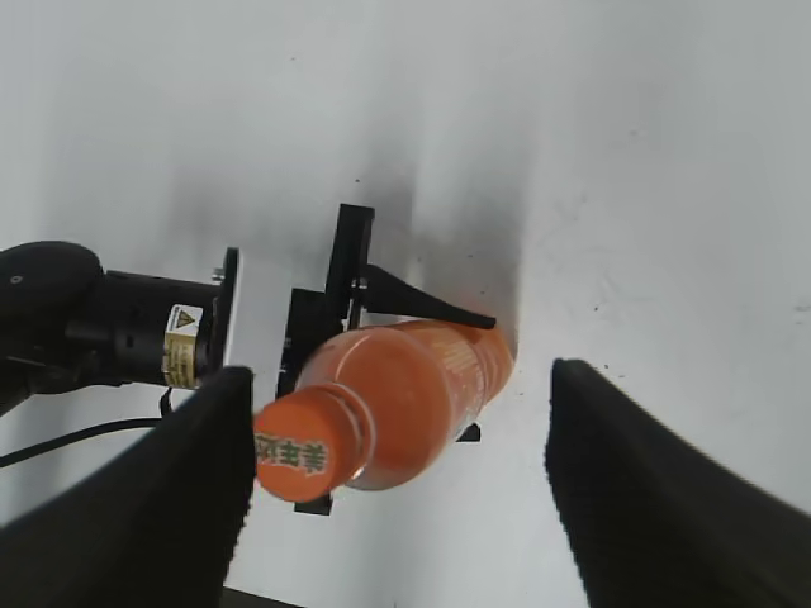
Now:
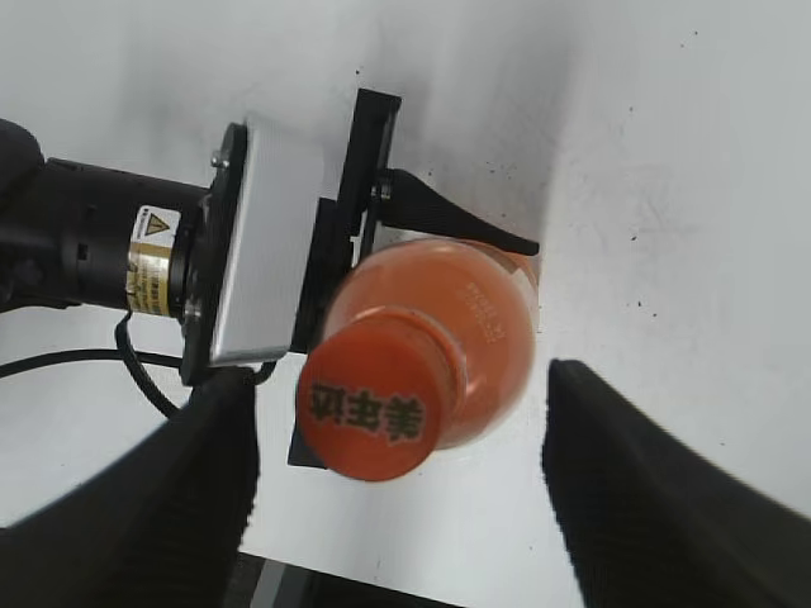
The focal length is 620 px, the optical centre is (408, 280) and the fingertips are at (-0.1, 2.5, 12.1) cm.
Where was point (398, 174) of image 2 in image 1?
[372, 268]
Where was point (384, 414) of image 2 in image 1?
[302, 455]
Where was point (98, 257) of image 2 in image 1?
[141, 345]
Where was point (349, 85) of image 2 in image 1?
[349, 191]
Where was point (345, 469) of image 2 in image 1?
[277, 490]
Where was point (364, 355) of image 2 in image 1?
[288, 413]
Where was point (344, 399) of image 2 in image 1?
[276, 446]
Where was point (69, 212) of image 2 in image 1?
[120, 312]
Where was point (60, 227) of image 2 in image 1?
[113, 324]
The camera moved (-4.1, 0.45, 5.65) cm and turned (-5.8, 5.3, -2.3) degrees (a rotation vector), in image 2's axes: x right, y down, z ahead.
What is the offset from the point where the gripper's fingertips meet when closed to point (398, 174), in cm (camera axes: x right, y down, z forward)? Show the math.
Match in image 1: (372, 268)
Lens distortion: small
Corrected for the turn = (372, 268) rotated by (5.8, -5.3, 2.3) degrees = (315, 202)
Disparity in x = 315 - 398 = -83 px
Pixels from centre = 315 - 408 = -93 px
Depth = (focal length * move right - pixels from centre * move ahead) / disparity = (620 * (-4.1) - (-93) * 5.65) / (-83) = (-2542 - (-525.45)) / (-83) = -2016.55 / (-83) = 24.3 cm
Right of the camera = (x - centre x) * depth / focal length = (398 - 408) * 24.3 / 620 = -0.4 cm
Down from the camera = (y - centre y) * depth / focal length = (174 - 280) * 24.3 / 620 = -4.2 cm
Offset = (right, down, depth) - fingertips = (-0.4, -4.2, 24.3) - (-0.1, 2.5, 12.1) = (-0.3, -6.7, 12.2) cm
If I closed now, would that point be between the fingertips? no
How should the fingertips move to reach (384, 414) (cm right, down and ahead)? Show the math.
Match in image 1: (302, 455)
Lens distortion: small
Corrected for the turn = (302, 455) rotated by (5.8, -5.3, 2.3) degrees = (239, 386)
Disparity in x = 239 - 384 = -145 px
Pixels from centre = 239 - 408 = -169 px
Depth = (focal length * move right - pixels from centre * move ahead) / disparity = (620 * (-4.1) - (-169) * 5.65) / (-145) = (-2542 - (-954.85)) / (-145) = -1587.15 / (-145) = 10.9 cm
Right of the camera = (x - centre x) * depth / focal length = (384 - 408) * 10.9 / 620 = -0.4 cm
Down from the camera = (y - centre y) * depth / focal length = (414 - 280) * 10.9 / 620 = 2.4 cm
Offset = (right, down, depth) - fingertips = (-0.4, 2.4, 10.9) - (-0.1, 2.5, 12.1) = (-0.3, -0.1, -1.2) cm
If I closed now, would that point be between the fingertips? yes
